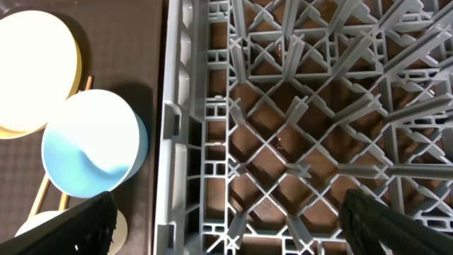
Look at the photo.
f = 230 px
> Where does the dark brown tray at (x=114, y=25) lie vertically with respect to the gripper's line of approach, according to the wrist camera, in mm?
up by 67 mm
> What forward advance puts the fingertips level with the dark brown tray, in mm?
282 mm
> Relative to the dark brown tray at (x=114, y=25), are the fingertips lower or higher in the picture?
lower
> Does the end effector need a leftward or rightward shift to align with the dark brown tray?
left
